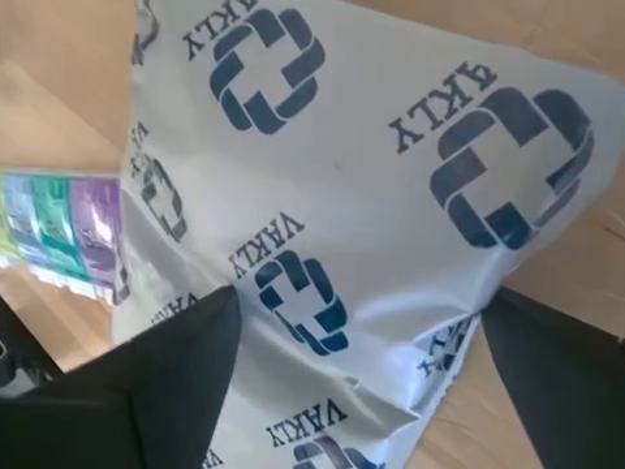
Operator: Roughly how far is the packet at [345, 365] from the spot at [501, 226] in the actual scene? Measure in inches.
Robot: ~1.9 in
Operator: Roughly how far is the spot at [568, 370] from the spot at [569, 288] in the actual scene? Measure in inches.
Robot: ~1.4 in
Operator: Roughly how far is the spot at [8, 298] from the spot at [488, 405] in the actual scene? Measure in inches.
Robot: ~13.6 in
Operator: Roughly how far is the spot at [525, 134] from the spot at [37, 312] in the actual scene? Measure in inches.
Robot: ~12.9 in
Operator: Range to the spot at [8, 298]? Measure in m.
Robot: Roughly 0.323 m from the viewpoint.
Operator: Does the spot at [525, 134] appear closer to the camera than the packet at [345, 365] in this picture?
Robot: Yep.
